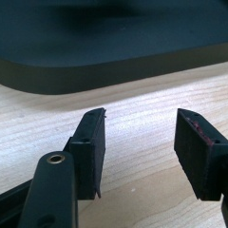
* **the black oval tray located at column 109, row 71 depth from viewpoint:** 6 in
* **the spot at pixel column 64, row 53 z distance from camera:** 7 in
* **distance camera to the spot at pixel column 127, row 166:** 5 in
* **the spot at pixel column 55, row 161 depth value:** 3 in
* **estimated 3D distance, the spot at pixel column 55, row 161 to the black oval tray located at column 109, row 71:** 3 in
